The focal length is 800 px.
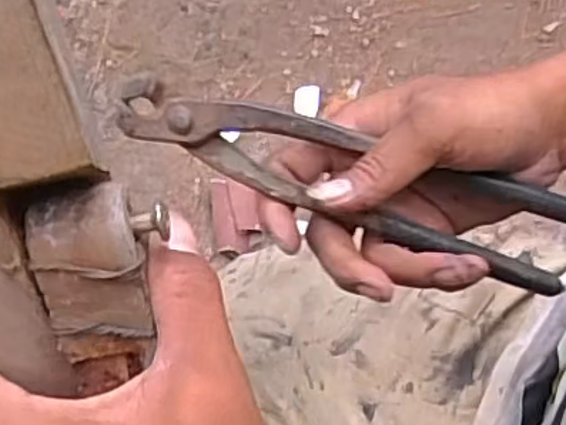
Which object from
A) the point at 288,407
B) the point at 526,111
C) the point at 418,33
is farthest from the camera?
the point at 418,33

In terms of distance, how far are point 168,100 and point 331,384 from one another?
311 millimetres

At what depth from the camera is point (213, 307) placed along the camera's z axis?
228 millimetres

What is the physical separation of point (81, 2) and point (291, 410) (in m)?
0.854

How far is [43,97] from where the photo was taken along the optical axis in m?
0.192

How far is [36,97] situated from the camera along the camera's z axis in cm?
19.2

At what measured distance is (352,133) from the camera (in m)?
0.363

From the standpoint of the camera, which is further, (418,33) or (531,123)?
(418,33)

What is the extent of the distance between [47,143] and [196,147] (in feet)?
0.543

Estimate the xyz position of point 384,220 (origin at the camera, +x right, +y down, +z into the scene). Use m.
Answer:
(0.047, 0.004, 0.370)

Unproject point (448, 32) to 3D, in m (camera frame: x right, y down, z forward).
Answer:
(0.235, -0.253, 1.150)

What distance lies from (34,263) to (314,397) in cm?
41.6

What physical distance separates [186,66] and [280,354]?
0.625 metres

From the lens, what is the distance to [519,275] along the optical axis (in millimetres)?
373

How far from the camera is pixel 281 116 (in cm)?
35.7

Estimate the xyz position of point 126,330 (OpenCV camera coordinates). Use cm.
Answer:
(-4.5, 3.4, 22.8)

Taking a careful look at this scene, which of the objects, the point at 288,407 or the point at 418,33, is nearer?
the point at 288,407

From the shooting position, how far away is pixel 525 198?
37.1 centimetres

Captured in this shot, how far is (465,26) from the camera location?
3.788 feet

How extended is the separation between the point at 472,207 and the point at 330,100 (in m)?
0.721

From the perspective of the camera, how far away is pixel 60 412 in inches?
8.14

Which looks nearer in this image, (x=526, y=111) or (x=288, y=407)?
(x=526, y=111)

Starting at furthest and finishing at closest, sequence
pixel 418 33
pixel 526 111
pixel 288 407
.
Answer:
pixel 418 33, pixel 288 407, pixel 526 111
